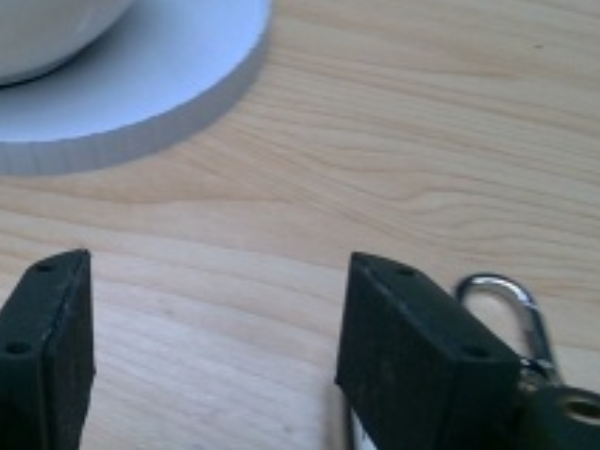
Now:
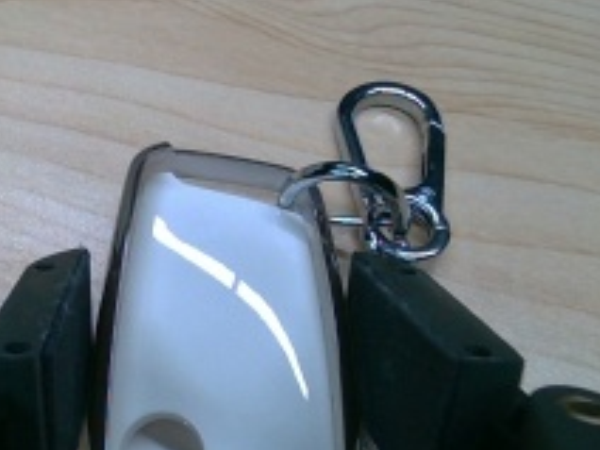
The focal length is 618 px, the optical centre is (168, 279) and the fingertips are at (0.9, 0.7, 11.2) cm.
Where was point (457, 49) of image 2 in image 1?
[531, 241]
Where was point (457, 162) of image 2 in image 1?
[546, 337]
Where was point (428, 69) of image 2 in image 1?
[509, 258]
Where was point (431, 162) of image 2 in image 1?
[539, 338]
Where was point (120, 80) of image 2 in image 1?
[269, 268]
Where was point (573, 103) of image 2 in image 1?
out of view
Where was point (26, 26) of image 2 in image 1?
[192, 223]
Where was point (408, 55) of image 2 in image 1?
[492, 246]
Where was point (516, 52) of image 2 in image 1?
[579, 243]
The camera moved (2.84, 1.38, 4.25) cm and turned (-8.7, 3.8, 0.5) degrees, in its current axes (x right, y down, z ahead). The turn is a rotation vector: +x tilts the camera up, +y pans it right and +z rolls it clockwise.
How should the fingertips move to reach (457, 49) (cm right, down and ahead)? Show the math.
In image 1: (531, 241)
Lens distortion: small
Corrected for the turn = (531, 241) rotated by (8.7, -3.8, -0.5) degrees = (484, 145)
Parallax in y = 145 - 49 = 96 px
Pixels from centre = 145 - 279 = -134 px
Depth = (focal length × move down - pixels from centre × move ahead) / parallax = (618 × 1.38 - (-134) × 4.25) / 96 = (852.84 - (-569.5)) / 96 = 1422.34 / 96 = 14.8 cm
Right of the camera = (x - centre x) × depth / focal length = (457 - 168) × 14.8 / 618 = 6.9 cm
Down from the camera = (y - centre y) × depth / focal length = (49 - 279) × 14.8 / 618 = -5.5 cm
From the fingertips = (right, down, depth) - fingertips = (6.9, -5.5, 14.8) - (0.9, 0.7, 11.2) = (6.0, -6.2, 3.6) cm
Between the fingers? no
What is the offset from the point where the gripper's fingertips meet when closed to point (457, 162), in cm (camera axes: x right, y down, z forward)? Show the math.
In image 1: (546, 337)
Lens distortion: small
Corrected for the turn = (546, 337) rotated by (8.7, -3.8, -0.5) degrees = (491, 240)
Parallax in y = 240 - 162 = 78 px
Pixels from centre = 240 - 279 = -39 px
Depth = (focal length × move down - pixels from centre × move ahead) / parallax = (618 × 1.38 - (-39) × 4.25) / 78 = (852.84 - (-165.75)) / 78 = 1018.59 / 78 = 13.1 cm
Right of the camera = (x - centre x) × depth / focal length = (457 - 168) × 13.1 / 618 = 6.1 cm
Down from the camera = (y - centre y) × depth / focal length = (162 - 279) × 13.1 / 618 = -2.5 cm
From the fingertips = (right, down, depth) - fingertips = (6.1, -2.5, 13.1) - (0.9, 0.7, 11.2) = (5.2, -3.2, 1.9) cm
Between the fingers? no
